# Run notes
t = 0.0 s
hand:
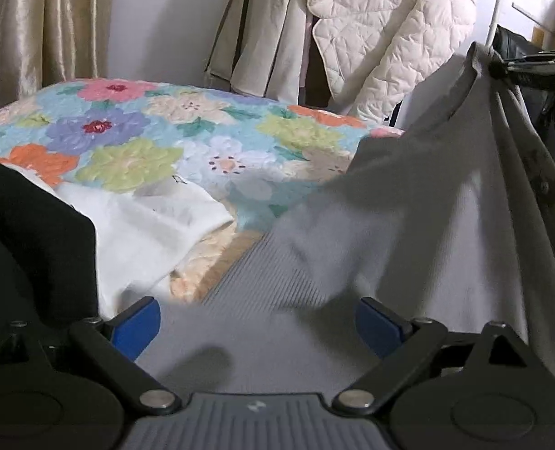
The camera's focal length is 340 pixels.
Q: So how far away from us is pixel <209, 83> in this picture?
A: 103.3 centimeters
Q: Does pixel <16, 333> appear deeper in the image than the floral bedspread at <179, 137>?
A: no
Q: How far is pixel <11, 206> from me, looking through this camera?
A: 13.6 centimeters
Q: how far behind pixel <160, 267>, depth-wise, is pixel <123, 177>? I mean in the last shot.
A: 11.4 centimeters
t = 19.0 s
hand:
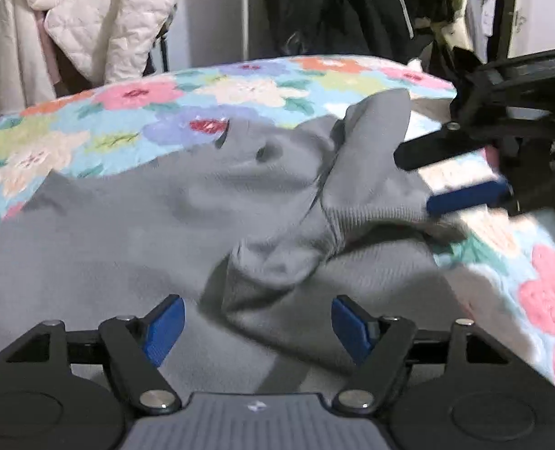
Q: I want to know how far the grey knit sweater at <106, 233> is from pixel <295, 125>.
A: 25.3 centimeters
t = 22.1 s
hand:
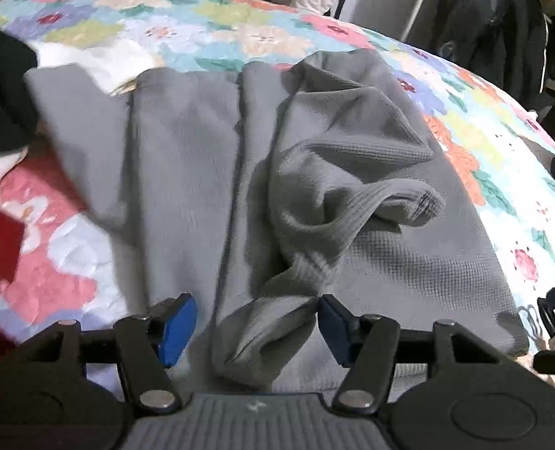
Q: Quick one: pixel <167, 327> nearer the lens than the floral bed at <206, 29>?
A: yes
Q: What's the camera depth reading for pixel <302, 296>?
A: 14.5 centimeters
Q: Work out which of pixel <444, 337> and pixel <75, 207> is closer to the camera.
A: pixel <444, 337>
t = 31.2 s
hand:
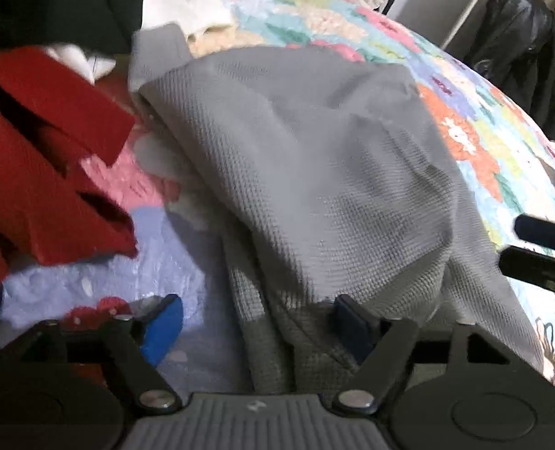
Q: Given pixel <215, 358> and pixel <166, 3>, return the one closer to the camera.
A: pixel <215, 358>
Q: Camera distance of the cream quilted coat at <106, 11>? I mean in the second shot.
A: 61.2 centimeters
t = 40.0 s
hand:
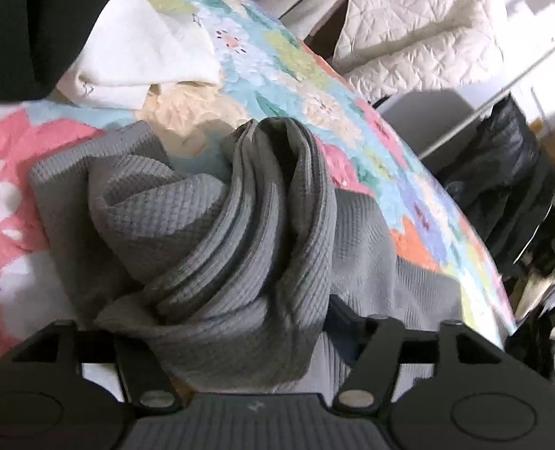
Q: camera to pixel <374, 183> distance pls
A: 37.3 centimeters
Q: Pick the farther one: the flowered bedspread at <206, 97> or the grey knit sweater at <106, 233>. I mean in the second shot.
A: the flowered bedspread
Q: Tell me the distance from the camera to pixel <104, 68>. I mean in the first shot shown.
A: 99.8 centimeters
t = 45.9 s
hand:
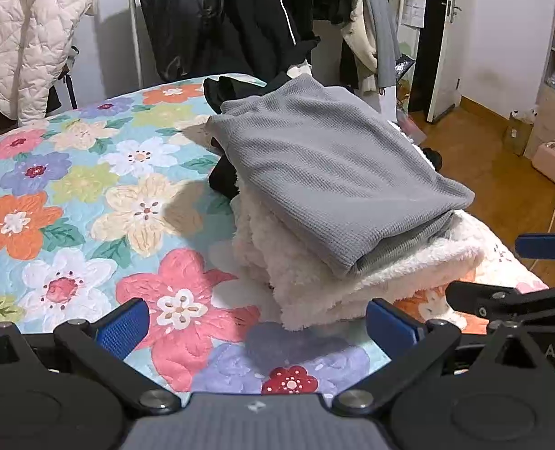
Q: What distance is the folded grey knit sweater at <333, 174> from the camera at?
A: 33.2 centimeters
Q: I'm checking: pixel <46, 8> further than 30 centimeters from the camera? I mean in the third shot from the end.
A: no
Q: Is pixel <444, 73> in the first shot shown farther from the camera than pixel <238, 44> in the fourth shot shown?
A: yes
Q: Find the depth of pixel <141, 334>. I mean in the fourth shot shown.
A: 9.8 centimeters
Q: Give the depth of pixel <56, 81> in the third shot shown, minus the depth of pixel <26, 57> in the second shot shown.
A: -38.1 centimeters
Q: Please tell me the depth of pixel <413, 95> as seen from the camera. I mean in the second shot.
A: 53.2 centimeters
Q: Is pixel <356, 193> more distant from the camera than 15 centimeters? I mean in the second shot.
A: yes
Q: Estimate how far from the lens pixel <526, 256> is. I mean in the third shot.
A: 28.1 centimeters
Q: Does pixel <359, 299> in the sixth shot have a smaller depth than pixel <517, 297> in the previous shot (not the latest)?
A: yes
